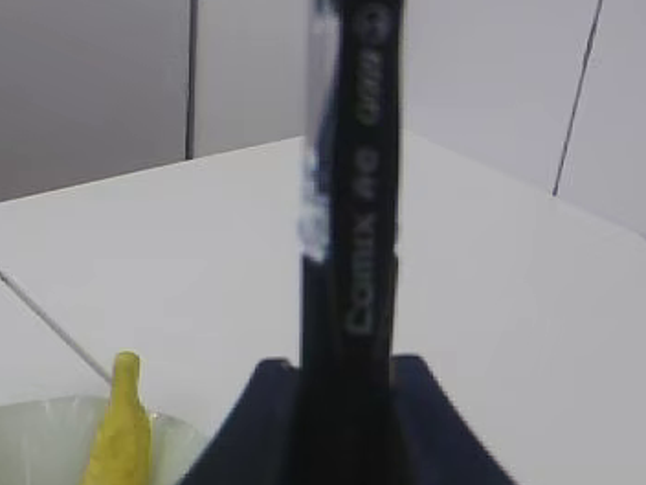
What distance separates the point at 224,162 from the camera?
42.2in
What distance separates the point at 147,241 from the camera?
34.5in
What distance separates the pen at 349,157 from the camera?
3.7in
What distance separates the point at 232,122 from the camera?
62.3in
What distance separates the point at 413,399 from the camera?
4.0in
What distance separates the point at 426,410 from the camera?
3.9in
